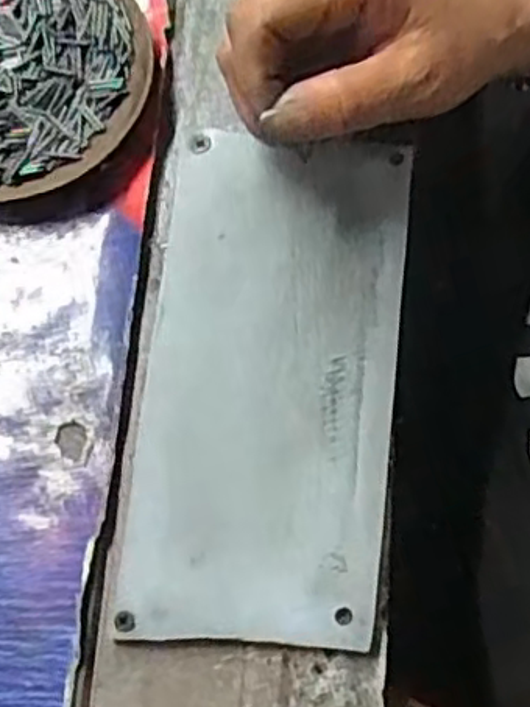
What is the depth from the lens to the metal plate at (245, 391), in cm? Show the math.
Opposite edges: (284, 148), (241, 644)
Physical size across the view ≈ 19.0 cm
Size in the image = √((284 − 241)² + (644 − 148)²) = 498 px
Focal length ≈ 870 px
Depth = focal length × physical size / size in the image = 870 × 19.0 / 498 = 33.2 cm
